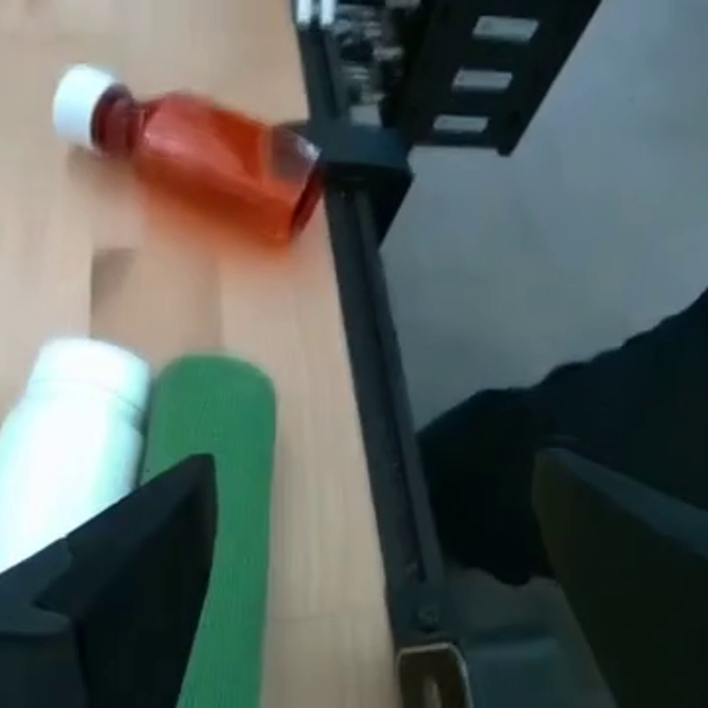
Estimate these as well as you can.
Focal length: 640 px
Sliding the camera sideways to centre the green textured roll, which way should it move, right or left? left
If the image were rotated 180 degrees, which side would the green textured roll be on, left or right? right
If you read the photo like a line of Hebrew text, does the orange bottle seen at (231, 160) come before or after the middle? after
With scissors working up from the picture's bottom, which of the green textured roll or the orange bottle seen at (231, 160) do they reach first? the green textured roll
